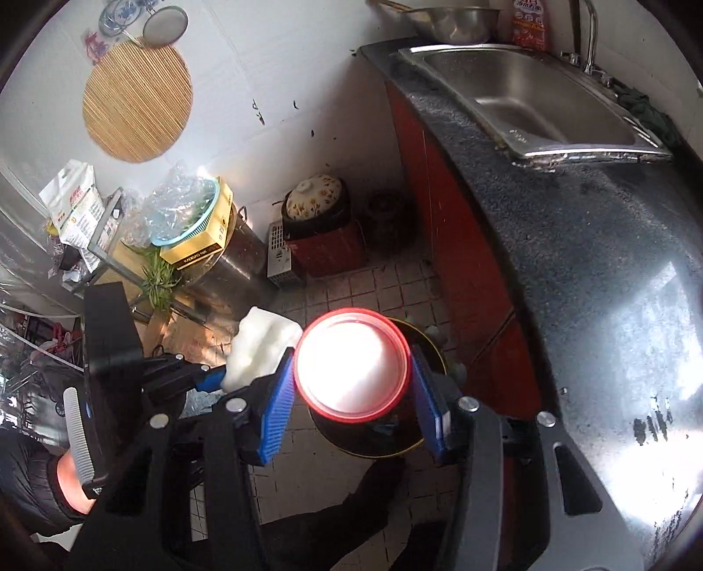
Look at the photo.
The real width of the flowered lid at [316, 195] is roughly 22.1 cm.
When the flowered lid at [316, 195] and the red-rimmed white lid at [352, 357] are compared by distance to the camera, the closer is the red-rimmed white lid.
